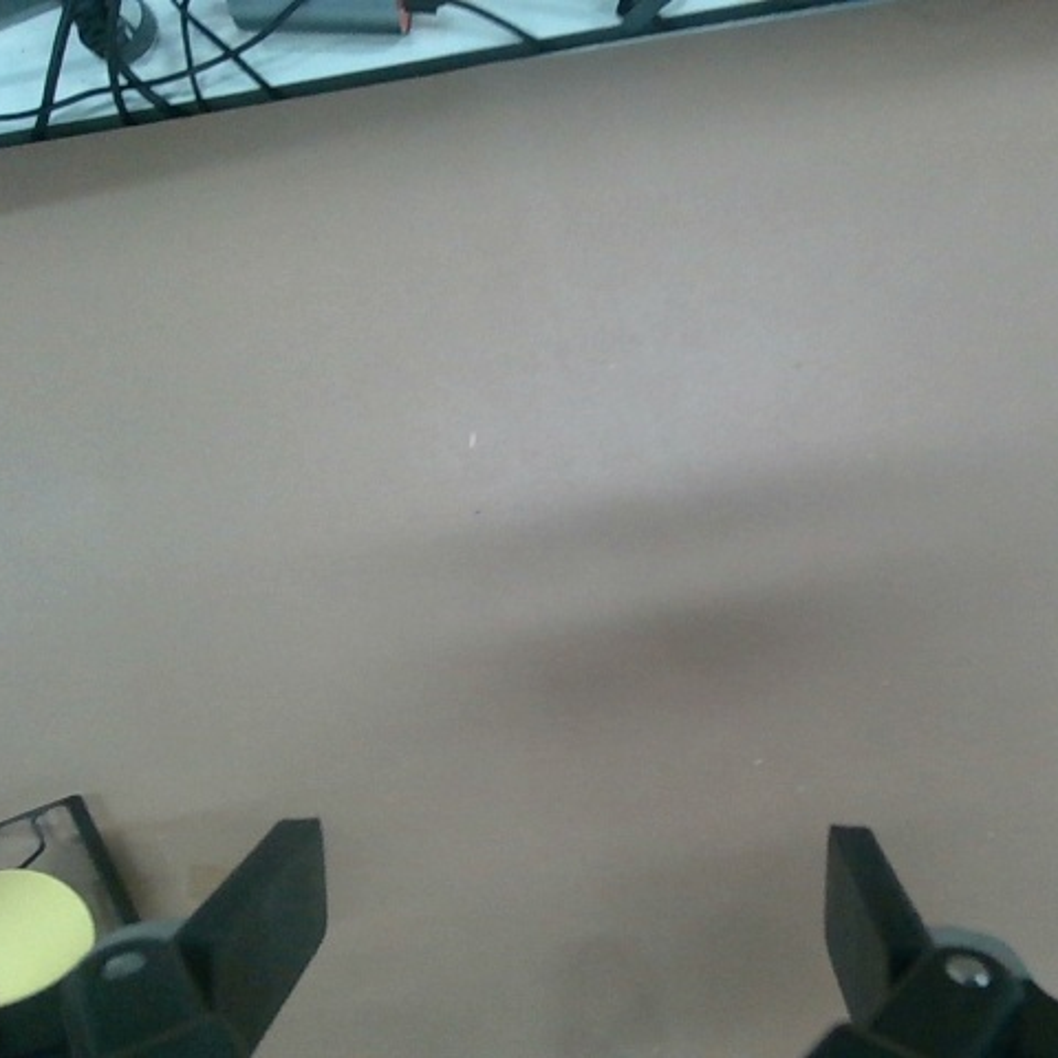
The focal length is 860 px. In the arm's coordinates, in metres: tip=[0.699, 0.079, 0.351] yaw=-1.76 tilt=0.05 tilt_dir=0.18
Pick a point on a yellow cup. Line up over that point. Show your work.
Yellow cup: at (7, 935)
Going straight down, the gripper lands at: (627, 590)
Gap right in the picture ≈ -0.314 m
Gap up in the picture ≈ -0.160 m
Picture right, in the arm's axes = (cos(yaw), sin(yaw)) = (cos(-1.76), sin(-1.76)) = (-0.188, -0.982)
Picture up, in the arm's axes = (-sin(yaw), cos(yaw)) = (0.982, -0.188)
Move = gap right × picture right + gap up × picture up = -0.314 × (-0.188, -0.982) + (-0.160) × (0.982, -0.188) = (-0.098, 0.338) m
Goal = tip + move = (0.699, 0.079) + (-0.098, 0.338) = (0.601, 0.417) m
Distance to move = √((-0.098)² + 0.338²) = 0.352 m
Lined up already (within 0.02 m)? 0.352 ≥ 0.02, so no
